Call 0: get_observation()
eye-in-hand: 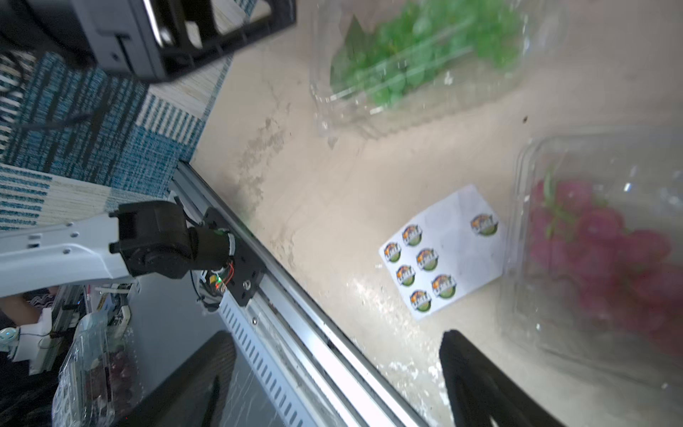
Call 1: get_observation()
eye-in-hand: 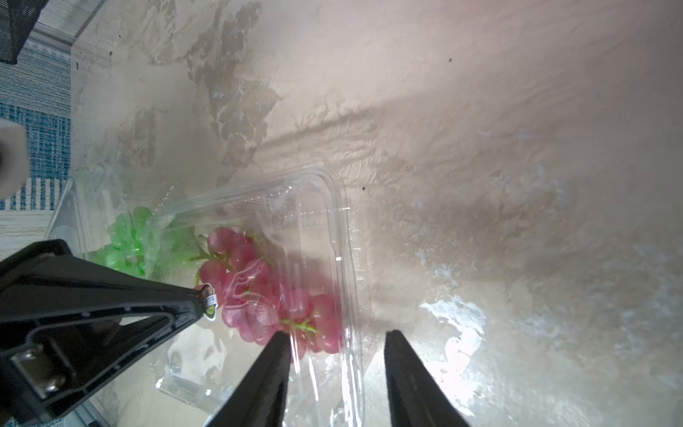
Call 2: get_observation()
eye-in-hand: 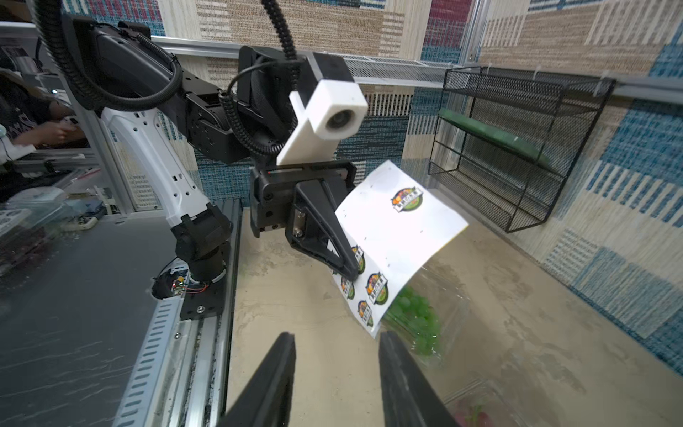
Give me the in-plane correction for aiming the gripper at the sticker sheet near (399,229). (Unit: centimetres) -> Right: 4.0 cm; up: 0.7 cm
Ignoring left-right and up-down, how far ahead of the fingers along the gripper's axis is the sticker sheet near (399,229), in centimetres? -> ~7.5 cm
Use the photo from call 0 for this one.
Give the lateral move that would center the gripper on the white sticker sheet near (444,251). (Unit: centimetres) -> Right: 10.1 cm
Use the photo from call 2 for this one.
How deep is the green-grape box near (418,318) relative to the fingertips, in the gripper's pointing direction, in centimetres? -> ~23.1 cm
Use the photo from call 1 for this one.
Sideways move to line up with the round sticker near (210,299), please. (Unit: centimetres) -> Left: 8.8 cm
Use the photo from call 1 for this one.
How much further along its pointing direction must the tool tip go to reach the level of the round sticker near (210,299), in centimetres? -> ~5.7 cm
